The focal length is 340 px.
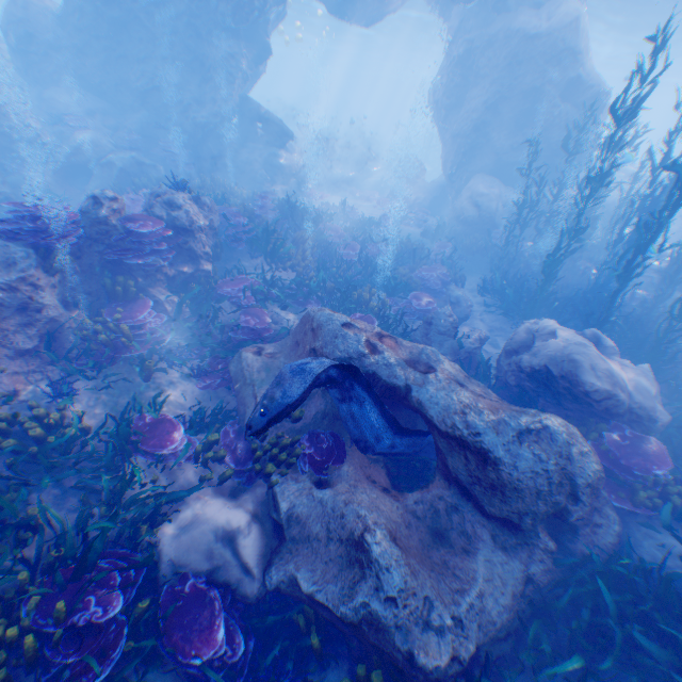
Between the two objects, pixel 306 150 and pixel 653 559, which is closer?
pixel 653 559

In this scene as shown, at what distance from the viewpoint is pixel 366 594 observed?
4.22 m

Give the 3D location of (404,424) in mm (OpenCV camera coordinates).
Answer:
(1322, 1744, 7109)

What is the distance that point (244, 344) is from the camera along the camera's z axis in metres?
8.70

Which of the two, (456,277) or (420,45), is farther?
(420,45)

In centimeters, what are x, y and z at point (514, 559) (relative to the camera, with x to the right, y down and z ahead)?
(257, 325, 506)

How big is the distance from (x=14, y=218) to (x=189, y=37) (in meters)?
16.3

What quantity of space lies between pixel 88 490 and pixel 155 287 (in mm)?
4716

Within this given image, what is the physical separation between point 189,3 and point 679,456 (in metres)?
24.8

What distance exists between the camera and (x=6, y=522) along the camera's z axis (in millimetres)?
4707

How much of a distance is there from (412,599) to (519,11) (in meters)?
22.8

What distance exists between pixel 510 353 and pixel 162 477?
7983 millimetres

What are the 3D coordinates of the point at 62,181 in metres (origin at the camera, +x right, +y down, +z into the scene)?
(-13.05, -7.46, 15.97)

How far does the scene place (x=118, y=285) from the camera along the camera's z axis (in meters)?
7.68

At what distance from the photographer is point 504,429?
5020 millimetres

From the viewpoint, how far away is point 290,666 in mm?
4652

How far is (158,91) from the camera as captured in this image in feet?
58.1

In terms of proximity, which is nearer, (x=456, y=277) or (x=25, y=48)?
(x=456, y=277)

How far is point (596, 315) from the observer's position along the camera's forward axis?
11.0 meters

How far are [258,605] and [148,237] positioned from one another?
24.8 ft

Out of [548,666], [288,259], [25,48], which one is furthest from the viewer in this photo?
[25,48]

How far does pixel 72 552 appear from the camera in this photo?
13.7 ft

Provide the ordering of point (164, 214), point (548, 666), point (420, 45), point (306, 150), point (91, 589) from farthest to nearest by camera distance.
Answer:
1. point (420, 45)
2. point (306, 150)
3. point (164, 214)
4. point (548, 666)
5. point (91, 589)
